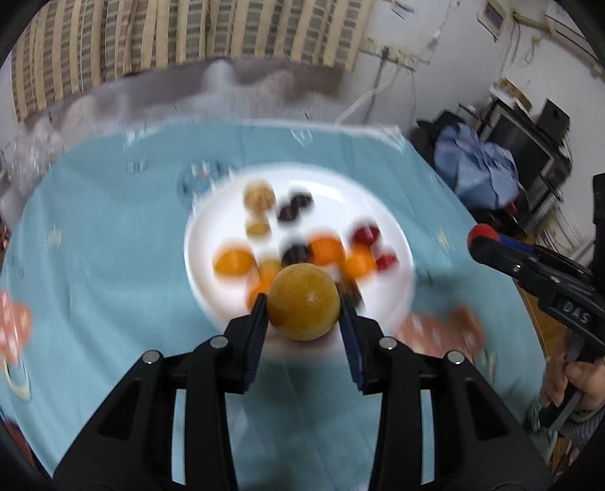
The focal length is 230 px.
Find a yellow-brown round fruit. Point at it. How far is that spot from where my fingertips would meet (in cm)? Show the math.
Where the fingertips would meet: pixel (301, 300), depth ≈ 13.1 cm
Yellow-brown round fruit: pixel (303, 302), depth ≈ 9.9 cm
Ahead = object depth - fingertip depth = 9.9 - 13.1 = -3.2 cm
Right of the fingertips ≈ 0.1 cm
Down from the fingertips ≈ -0.7 cm
Total distance = sqrt(ahead^2 + right^2 + down^2) = sqrt((-3.2)^2 + 0.1^2 + (-0.7)^2) = 3.3 cm
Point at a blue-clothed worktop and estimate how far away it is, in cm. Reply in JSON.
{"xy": [106, 242], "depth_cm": 21.4}
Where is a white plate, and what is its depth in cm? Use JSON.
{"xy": [393, 227], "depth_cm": 28.6}
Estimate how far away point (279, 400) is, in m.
0.17
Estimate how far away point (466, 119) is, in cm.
94.6
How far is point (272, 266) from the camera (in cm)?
21.7
